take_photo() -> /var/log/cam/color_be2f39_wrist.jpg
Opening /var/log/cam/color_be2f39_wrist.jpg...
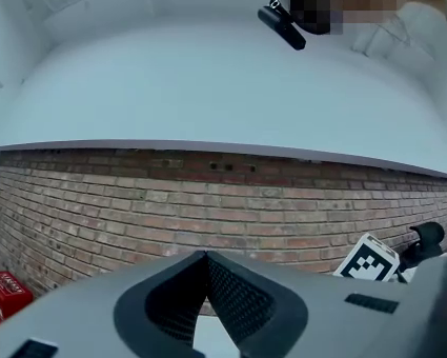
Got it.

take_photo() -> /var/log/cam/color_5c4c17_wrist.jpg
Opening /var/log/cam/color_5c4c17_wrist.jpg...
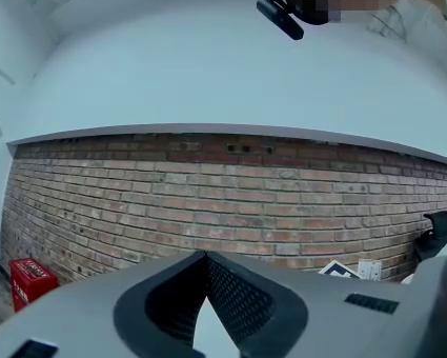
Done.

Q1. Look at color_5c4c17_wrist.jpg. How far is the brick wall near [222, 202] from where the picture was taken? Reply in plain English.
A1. It's about 30.1 in away.

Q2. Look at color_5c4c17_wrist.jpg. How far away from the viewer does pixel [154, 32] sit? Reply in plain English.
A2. Pixel [154, 32] sits about 36.6 in away.

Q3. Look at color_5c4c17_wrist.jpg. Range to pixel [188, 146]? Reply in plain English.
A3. 33.2 in.

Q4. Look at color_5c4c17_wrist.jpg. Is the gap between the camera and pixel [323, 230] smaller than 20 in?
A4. no

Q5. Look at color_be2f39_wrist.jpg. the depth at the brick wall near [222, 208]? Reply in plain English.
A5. Somewhere near 29.6 in.

